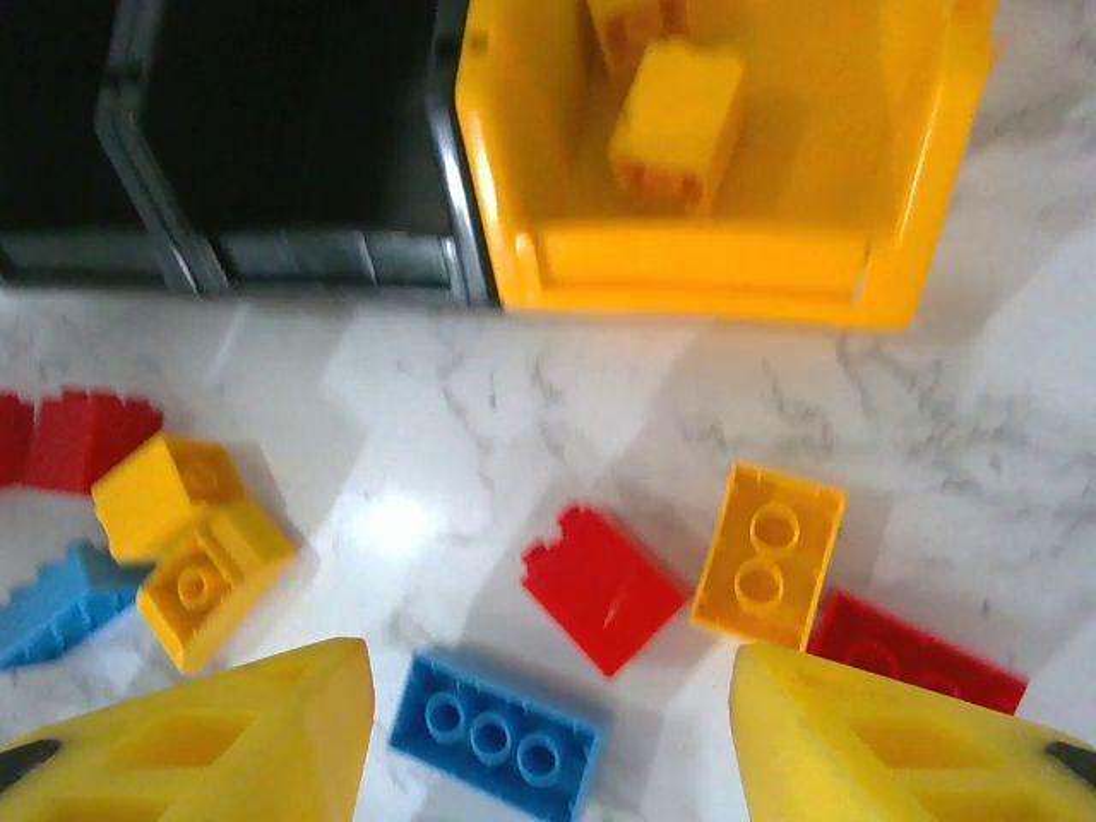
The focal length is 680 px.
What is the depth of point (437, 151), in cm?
18.8
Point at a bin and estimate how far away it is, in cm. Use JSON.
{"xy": [822, 129], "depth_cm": 22.1}
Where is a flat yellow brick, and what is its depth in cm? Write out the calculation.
Location: (769, 552)
Endpoints: (713, 542), (826, 574)
Size in the image = √((826 - 713)² + (574 - 542)²) = 117 px
Actual size ≈ 3.1 cm
Depth = focal length · actual size / size in the image = 680 · 3.1 / 117 = 18.0 cm
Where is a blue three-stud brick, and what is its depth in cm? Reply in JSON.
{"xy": [494, 728], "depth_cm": 20.8}
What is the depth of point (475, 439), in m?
0.24
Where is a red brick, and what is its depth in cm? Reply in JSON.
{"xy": [603, 588], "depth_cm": 19.1}
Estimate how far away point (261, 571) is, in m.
0.24
